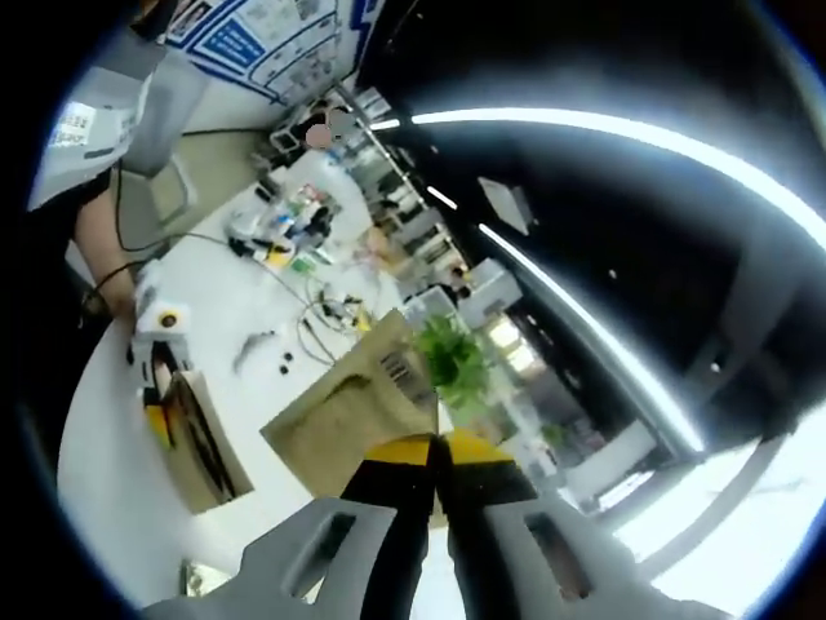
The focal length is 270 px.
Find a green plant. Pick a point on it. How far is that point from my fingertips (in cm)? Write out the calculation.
Where the fingertips would meet: at (456, 422), depth ≈ 12.8 cm
Green plant: at (457, 367), depth ≈ 84.1 cm
Ahead = object depth - fingertip depth = 84.1 - 12.8 = 71.3 cm
Right of the fingertips ≈ 6.3 cm
Down from the fingertips ≈ 12.2 cm
Distance = √(ahead² + right² + down²) = √(71.3² + 6.3² + 12.2²) = 72.6 cm
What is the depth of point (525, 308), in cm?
573.8
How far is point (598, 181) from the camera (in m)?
2.048
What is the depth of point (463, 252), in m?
6.131
